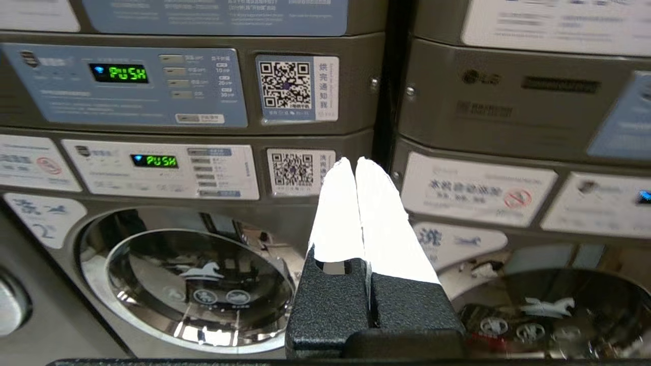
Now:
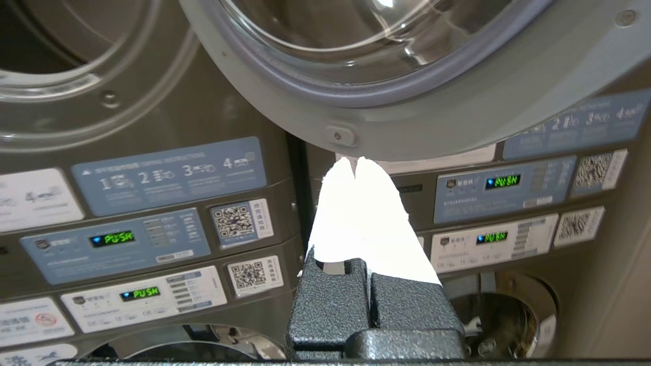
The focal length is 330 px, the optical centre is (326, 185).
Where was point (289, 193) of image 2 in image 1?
[374, 63]
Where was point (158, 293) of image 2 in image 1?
[176, 165]
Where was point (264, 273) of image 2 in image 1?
[312, 172]
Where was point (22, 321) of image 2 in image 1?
[23, 161]
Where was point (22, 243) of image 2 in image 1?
[5, 52]
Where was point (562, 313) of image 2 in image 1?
out of view
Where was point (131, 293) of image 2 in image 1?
[144, 157]
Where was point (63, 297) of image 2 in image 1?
[64, 142]
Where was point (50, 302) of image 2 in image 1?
[50, 145]
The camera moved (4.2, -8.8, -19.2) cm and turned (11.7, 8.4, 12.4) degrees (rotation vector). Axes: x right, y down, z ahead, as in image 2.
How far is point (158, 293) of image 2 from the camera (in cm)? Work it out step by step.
Same point in image 1: (176, 165)
Lens distortion: small
Without the rotation = (176, 165) rotated by (-11.7, -8.4, -12.4) degrees = (116, 276)
Parallax in x = 116 - 158 = -42 px
Pixels from centre = 116 - 326 = -210 px
Depth = (focal length × move right - pixels from centre × move ahead) / parallax = (330 × 4.2 - (-210) × (-19.2)) / (-42) = (1386 - 4032) / (-42) = -2646 / (-42) = 63.0 cm
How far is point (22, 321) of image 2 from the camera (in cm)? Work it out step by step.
Same point in image 1: (23, 161)
Lens distortion: small
Without the rotation = (23, 161) rotated by (-11.7, -8.4, -12.4) degrees = (-82, 315)
Parallax in x = -82 - 22 = -104 px
Pixels from centre = -82 - 326 = -408 px
Depth = (focal length × move right - pixels from centre × move ahead) / parallax = (330 × 4.2 - (-408) × (-19.2)) / (-104) = (1386 - 7833.6) / (-104) = -6447.6 / (-104) = 62.0 cm
